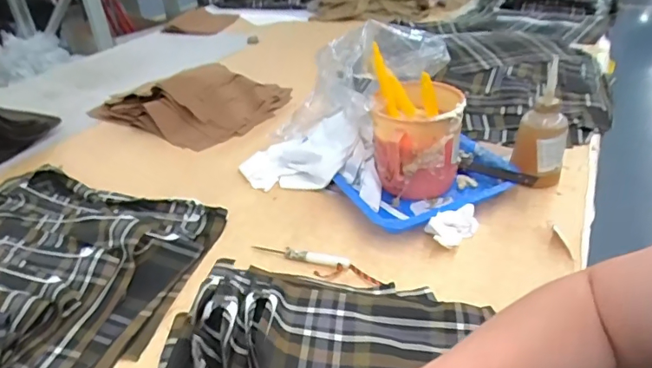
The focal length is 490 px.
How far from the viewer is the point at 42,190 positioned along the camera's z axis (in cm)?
71.6

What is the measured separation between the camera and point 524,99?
826 millimetres

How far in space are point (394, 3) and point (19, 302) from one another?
3.823ft

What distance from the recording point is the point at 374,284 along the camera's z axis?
1.737 feet

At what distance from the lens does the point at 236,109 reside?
0.912 meters

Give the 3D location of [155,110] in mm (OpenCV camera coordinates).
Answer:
(-305, -131, 876)

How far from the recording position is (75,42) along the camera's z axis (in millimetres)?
2335

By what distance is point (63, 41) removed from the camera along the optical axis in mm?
2316

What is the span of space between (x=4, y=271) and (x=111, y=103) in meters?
0.468

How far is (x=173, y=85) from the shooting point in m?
0.876

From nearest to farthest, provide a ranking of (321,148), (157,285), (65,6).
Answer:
(157,285) < (321,148) < (65,6)

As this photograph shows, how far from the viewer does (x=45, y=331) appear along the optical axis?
50.4cm

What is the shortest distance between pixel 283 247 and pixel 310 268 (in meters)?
0.055

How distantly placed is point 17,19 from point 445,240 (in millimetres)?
2533

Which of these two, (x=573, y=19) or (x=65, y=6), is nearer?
(x=573, y=19)

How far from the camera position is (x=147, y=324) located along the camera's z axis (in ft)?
1.703

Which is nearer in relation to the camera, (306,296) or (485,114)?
(306,296)

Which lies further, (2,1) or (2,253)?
(2,1)

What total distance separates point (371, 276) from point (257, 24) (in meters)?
1.174

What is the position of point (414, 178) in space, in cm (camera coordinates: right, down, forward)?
(11.3, -0.7, 62.9)

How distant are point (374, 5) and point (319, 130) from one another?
76.5 cm

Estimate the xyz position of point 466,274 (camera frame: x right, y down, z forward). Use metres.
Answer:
(0.150, 0.097, 0.524)

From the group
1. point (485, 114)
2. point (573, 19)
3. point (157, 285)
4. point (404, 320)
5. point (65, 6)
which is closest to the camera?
point (404, 320)
